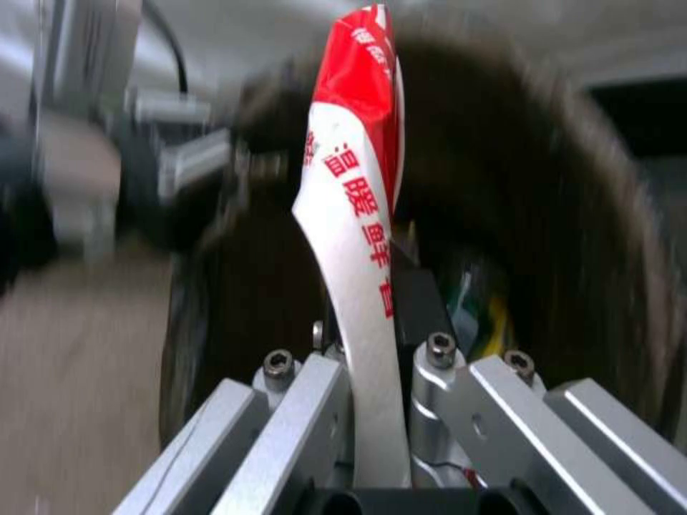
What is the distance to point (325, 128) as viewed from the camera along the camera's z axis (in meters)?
0.11
